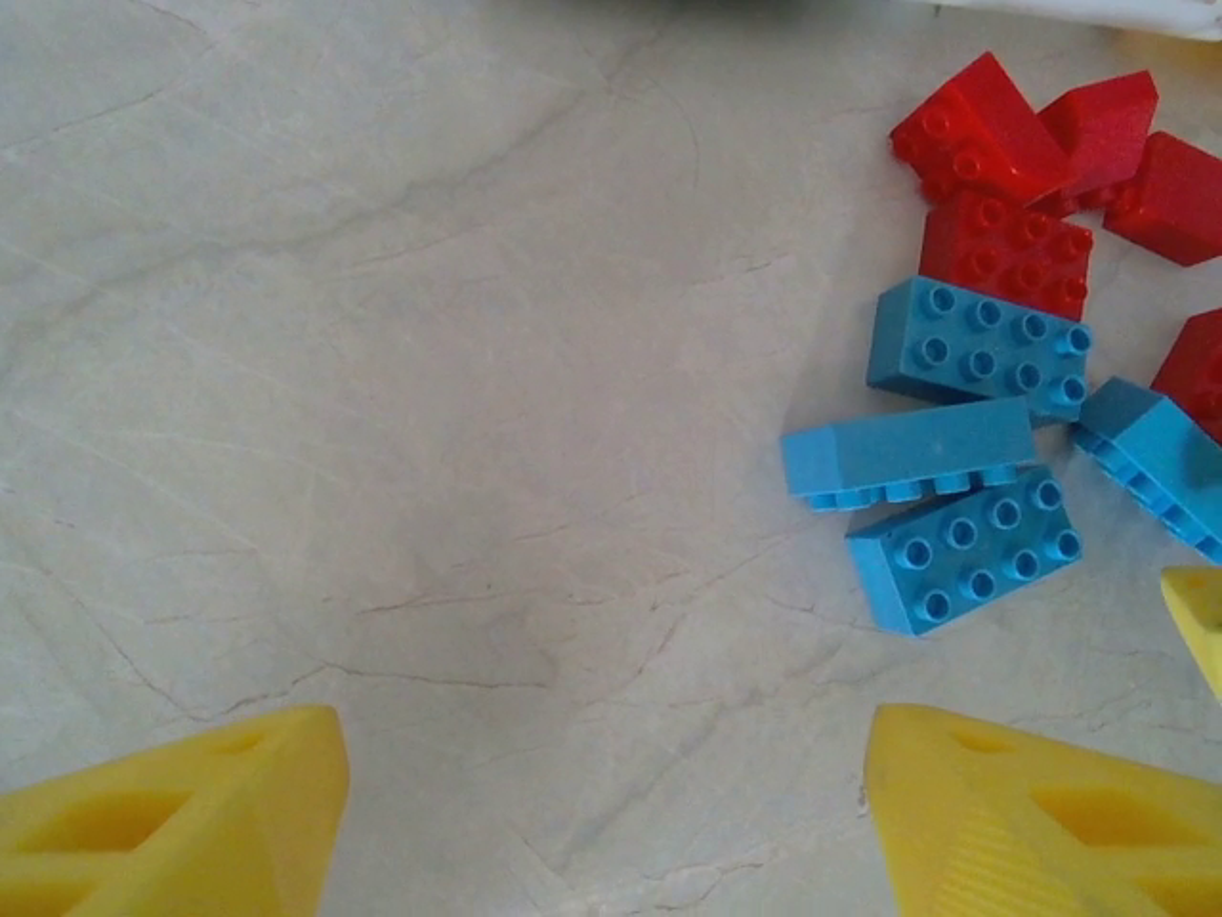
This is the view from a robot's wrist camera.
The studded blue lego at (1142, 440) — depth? ~22.3 cm
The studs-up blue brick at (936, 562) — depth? ~21.7 cm
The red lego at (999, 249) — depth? ~23.3 cm
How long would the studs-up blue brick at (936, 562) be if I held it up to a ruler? ~6.6 cm
